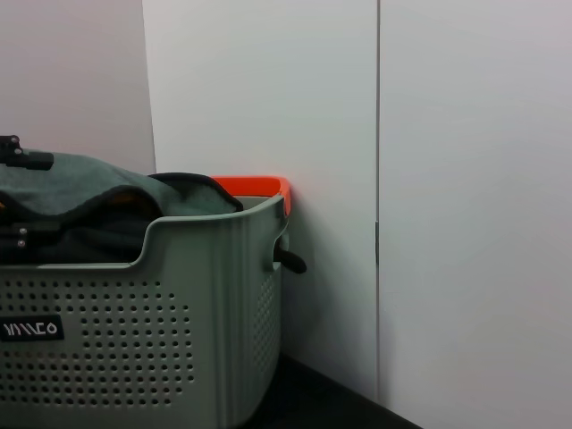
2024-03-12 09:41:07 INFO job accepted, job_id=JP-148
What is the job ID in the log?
JP-148
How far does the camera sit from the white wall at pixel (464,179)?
about 18.2in
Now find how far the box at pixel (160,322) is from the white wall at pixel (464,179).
about 11.0in
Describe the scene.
A grey-green basket with small holes in it sits on the left, holding a grey-green fabric item with black trim. Part of an orange rim shows at its back. Behind it are plain pale panels, and the surface below is dark.
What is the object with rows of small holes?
It is a grey-green plastic basket.
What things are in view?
In view are a perforated basket with a dark label, a fabric item with black trim, an orange rim, pale panels and a dark surface.
